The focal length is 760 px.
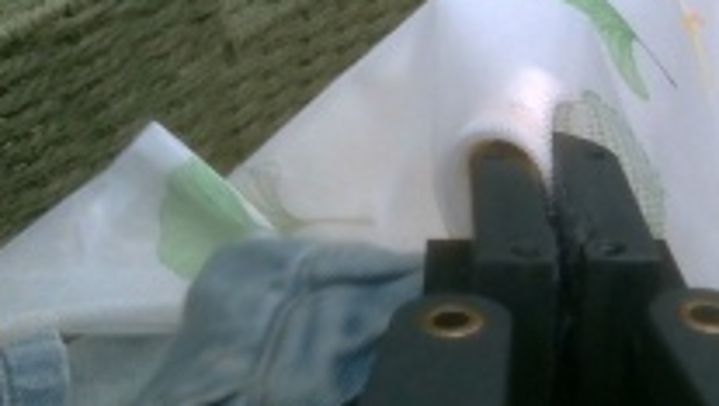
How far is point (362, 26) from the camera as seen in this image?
1.190ft

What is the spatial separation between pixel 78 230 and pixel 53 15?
0.077m

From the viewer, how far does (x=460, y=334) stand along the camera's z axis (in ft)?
0.226

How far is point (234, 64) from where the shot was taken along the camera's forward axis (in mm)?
309

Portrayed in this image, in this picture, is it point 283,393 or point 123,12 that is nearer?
point 283,393

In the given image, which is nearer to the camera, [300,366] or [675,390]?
[675,390]

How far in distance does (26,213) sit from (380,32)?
0.183m

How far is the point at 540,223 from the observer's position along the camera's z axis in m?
0.085

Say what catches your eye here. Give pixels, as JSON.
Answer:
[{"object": "white cloth", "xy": [706, 130]}]

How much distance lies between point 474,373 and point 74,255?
232 mm

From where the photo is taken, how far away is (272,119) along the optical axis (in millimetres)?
351

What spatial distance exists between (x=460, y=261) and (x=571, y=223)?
0.013 m

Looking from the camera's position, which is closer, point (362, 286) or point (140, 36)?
point (362, 286)

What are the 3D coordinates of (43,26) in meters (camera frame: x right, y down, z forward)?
(-0.093, -0.053, 0.237)

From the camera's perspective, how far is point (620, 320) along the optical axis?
0.254 feet

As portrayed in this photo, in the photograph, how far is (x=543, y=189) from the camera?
9.6cm

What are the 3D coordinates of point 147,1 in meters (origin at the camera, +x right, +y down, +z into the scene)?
(-0.069, -0.067, 0.258)

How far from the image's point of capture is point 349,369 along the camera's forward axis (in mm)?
126
